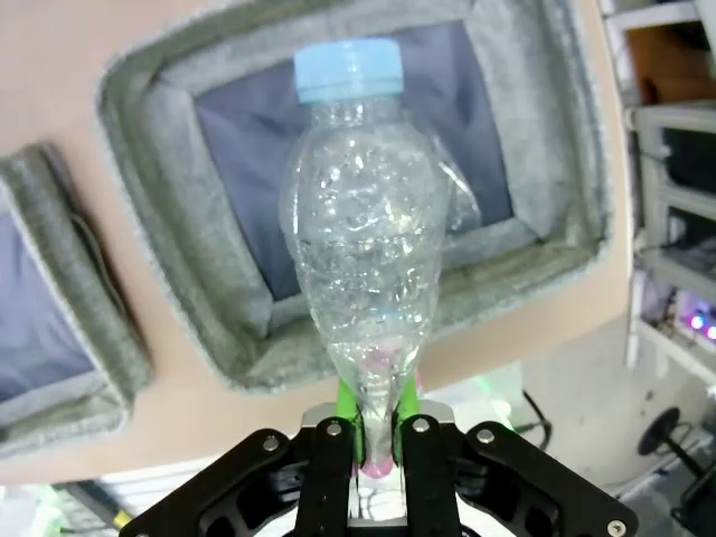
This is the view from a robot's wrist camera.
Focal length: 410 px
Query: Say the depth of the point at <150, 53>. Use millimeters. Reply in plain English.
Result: The z-distance from the camera to the point at <150, 53> is 180 mm.
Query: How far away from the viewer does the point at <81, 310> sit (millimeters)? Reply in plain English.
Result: Along the camera's viewing axis, the point at <81, 310> is 229 mm out.
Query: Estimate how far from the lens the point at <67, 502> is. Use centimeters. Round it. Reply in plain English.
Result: Relative to the camera, the point at <67, 502> sits at a depth of 53 cm.
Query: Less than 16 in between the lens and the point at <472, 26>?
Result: Yep.
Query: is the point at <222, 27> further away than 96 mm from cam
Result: Yep.
